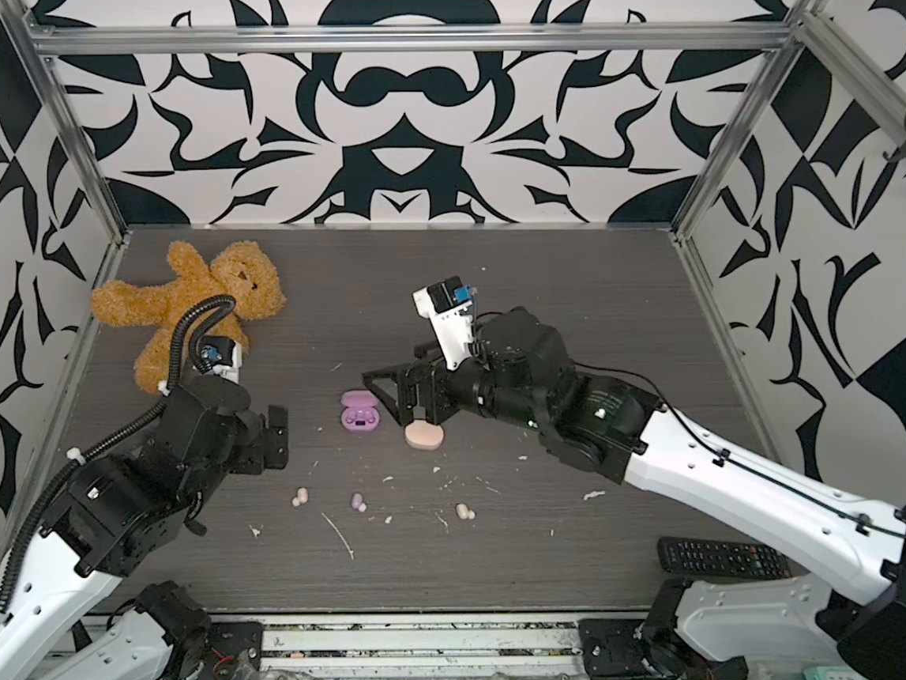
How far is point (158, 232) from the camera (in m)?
1.254
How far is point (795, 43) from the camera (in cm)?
94.0
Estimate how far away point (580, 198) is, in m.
1.247
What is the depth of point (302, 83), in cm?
104.0
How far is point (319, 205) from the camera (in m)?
1.253
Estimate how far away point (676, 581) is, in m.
0.689
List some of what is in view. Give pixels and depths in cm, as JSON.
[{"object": "aluminium frame corner post", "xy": [724, 158], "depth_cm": 112.8}]
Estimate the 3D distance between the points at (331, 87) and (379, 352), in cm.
47.1
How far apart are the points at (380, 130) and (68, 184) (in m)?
0.590
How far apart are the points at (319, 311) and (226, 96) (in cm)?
41.7
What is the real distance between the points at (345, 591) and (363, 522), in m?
0.095
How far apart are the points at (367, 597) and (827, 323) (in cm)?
78.0
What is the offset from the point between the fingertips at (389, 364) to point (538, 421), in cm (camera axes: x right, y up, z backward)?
13.1, -3.2, 16.9
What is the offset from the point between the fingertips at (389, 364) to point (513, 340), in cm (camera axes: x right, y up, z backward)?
10.5, 4.3, 18.5
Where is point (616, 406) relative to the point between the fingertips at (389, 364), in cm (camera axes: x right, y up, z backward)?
19.5, -1.5, 18.6
